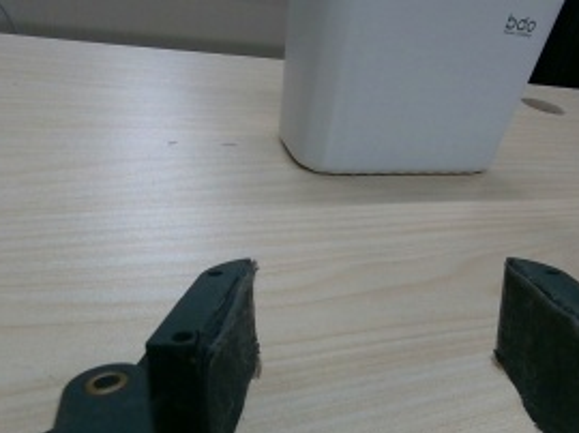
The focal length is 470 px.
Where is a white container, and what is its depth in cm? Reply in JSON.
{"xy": [408, 69], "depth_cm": 24.7}
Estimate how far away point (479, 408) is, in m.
0.160
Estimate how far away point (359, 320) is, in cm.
18.4
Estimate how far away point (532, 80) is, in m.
1.446
